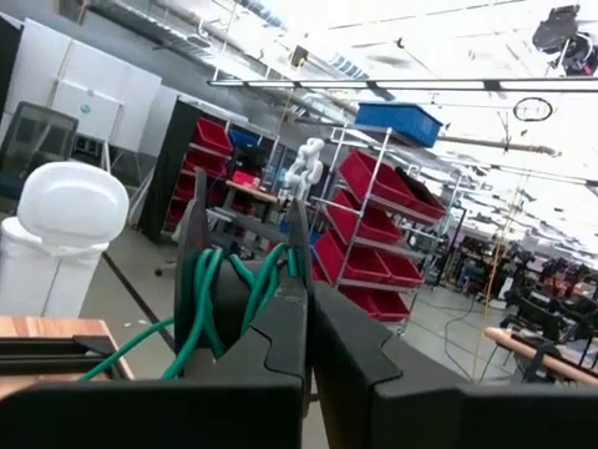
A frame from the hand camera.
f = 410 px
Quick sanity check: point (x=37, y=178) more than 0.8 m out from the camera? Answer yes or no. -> yes
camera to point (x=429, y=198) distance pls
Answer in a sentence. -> I'd say 3.51 m.
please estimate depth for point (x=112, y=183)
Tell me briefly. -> 1.70 m or so.
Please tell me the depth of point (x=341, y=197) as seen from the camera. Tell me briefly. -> Approximately 3.16 m.
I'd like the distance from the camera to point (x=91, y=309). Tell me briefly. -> 2.46 m from the camera.
